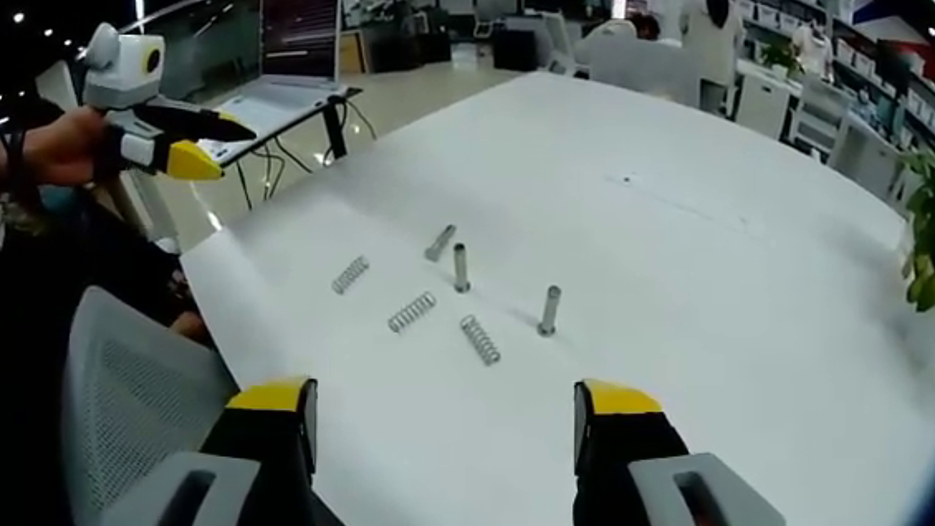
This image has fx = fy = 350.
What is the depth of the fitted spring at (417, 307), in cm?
37.0
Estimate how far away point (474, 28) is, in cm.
486.0
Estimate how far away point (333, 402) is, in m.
0.278
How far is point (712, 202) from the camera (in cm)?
44.2
